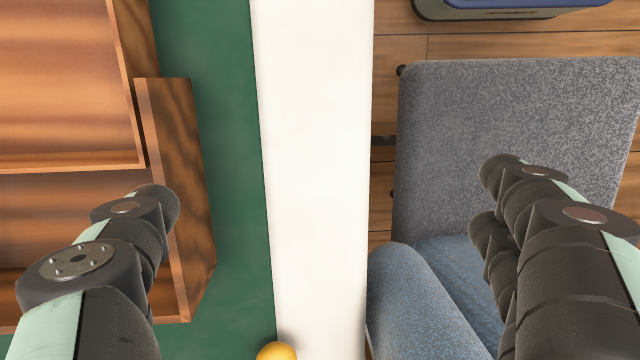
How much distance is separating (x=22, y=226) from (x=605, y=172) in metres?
0.886

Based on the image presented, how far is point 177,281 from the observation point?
10.12 inches

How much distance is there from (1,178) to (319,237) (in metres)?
0.328

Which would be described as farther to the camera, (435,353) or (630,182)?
(630,182)

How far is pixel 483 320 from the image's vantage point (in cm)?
40.7

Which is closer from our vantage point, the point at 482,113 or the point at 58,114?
the point at 58,114

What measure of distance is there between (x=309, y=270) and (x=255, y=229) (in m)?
0.085

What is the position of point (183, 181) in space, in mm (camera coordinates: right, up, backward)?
(-116, -1, -266)

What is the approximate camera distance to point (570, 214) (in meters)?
0.084

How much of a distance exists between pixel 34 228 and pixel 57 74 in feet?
0.552

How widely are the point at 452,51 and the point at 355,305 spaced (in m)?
0.948

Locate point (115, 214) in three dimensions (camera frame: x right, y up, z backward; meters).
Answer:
(-0.077, -0.013, -0.118)

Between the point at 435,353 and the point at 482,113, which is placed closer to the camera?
the point at 435,353

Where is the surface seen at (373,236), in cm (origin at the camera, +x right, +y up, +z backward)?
(21.0, -22.2, -123.2)

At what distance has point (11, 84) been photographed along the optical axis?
0.915 ft

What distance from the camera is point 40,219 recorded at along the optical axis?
1.077 feet

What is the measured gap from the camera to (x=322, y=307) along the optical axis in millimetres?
396

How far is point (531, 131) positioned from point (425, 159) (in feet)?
0.629

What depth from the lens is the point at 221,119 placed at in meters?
0.309

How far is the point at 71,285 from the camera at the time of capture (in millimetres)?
76

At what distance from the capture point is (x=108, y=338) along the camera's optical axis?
6.4cm

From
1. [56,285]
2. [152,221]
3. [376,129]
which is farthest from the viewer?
[376,129]

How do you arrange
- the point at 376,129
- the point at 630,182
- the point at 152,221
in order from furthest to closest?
the point at 630,182
the point at 376,129
the point at 152,221
